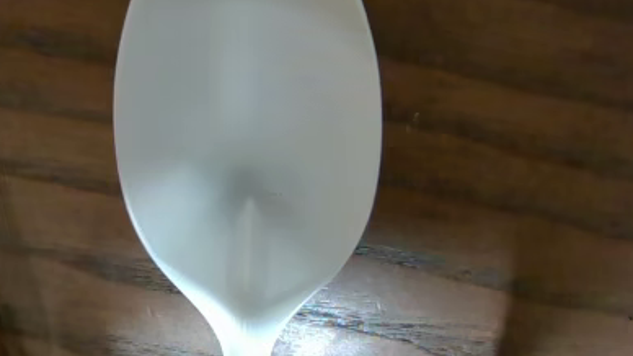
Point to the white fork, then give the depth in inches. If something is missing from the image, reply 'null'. null
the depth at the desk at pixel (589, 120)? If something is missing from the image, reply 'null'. About 3.4 inches
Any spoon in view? Yes
